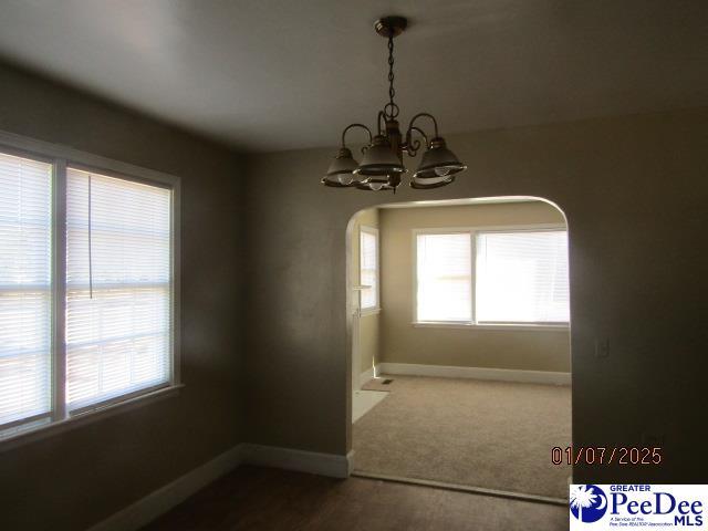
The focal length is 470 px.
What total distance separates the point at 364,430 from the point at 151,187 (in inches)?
122

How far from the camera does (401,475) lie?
3.80 metres

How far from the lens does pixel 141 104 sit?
117 inches

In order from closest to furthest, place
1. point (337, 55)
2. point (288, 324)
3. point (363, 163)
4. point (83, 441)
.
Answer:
point (363, 163) < point (337, 55) < point (83, 441) < point (288, 324)

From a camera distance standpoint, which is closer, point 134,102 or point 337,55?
point 337,55

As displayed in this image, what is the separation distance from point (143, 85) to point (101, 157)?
535 millimetres

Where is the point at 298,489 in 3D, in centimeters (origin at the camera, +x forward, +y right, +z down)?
(363, -43, 172)

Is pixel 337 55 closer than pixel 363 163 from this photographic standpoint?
No

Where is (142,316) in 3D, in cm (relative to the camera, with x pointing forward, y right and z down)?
(318, -142, 35)

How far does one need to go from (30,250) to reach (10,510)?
1313mm

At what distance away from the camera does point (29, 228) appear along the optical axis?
2.49 meters

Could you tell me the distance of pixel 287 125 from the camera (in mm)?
3373

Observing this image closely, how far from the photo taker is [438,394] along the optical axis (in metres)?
6.12

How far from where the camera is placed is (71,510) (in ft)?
8.75

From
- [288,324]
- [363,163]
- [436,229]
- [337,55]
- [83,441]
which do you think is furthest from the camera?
[436,229]

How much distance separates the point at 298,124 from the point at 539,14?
5.99ft

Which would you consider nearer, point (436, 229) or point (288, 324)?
point (288, 324)

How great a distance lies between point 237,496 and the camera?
3.52 metres

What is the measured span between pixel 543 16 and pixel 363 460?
11.6 feet

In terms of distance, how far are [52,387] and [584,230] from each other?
3.42 m

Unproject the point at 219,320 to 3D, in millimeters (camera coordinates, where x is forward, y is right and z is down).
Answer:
(3924, -1114, 454)

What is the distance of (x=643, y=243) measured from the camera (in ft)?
10.3

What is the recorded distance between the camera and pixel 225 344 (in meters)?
3.99
